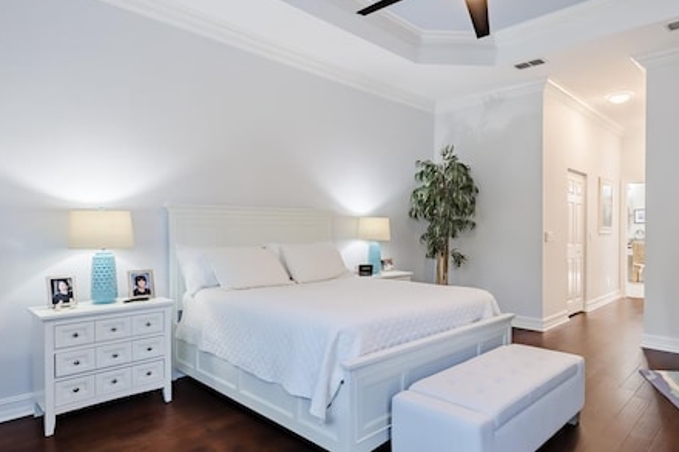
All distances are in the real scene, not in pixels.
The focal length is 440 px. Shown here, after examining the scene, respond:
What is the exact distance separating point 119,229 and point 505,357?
2.70 m

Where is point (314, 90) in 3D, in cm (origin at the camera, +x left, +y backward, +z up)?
(23, -486, 146)

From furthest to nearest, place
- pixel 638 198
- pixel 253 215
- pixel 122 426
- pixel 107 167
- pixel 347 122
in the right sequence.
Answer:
pixel 638 198 → pixel 347 122 → pixel 253 215 → pixel 107 167 → pixel 122 426

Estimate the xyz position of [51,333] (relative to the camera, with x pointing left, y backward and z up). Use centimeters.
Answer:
(169, -290, -65)

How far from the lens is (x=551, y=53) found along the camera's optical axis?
4.24 meters

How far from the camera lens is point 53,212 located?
335 cm

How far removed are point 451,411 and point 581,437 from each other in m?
1.15

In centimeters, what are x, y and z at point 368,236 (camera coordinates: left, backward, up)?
(-36, -508, -13)

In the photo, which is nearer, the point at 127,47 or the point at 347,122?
the point at 127,47

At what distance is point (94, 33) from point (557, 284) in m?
5.36

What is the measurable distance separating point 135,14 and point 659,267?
17.3ft

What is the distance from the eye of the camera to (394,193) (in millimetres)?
5773

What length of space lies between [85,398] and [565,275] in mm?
5285

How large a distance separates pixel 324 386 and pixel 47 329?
1790mm

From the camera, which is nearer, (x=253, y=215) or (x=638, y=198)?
(x=253, y=215)

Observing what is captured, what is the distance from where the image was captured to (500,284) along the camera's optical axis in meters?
5.43

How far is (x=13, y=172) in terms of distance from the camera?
323cm

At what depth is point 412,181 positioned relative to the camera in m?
6.00

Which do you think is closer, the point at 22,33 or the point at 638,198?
the point at 22,33

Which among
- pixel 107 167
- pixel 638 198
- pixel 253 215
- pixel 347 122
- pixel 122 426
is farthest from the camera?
pixel 638 198

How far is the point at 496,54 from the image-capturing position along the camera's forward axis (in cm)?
469

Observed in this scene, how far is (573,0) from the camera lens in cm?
376

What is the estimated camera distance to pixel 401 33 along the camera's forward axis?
4537mm
